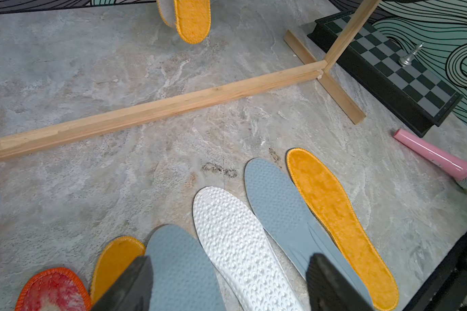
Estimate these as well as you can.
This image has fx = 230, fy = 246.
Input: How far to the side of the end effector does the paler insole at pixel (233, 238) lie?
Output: right by 0.7 cm
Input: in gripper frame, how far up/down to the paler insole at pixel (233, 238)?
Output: down by 16.7 cm
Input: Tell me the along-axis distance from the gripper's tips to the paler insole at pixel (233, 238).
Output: approx. 15.1 cm
